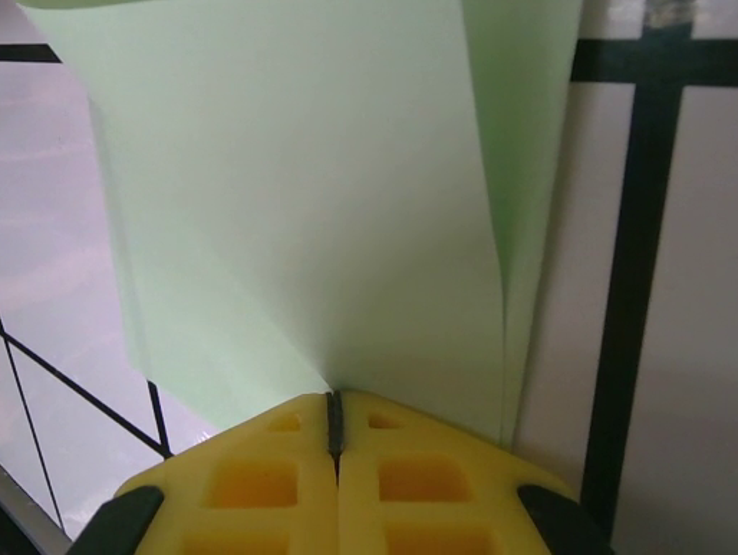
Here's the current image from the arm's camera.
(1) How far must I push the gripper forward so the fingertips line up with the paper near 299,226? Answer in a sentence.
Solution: Depth-wise, along the approach, the paper near 299,226 lies in front of the fingers by 0.4 inches.
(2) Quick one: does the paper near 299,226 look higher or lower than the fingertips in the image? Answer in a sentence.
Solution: In the image, the paper near 299,226 appears higher than the fingertips.
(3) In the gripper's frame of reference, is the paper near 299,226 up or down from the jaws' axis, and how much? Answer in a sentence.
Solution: For the arm to point straight at the paper near 299,226, its up/down shift in the gripper's own frame is 1.3 inches up.
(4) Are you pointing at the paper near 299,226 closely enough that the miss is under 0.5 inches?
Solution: nope
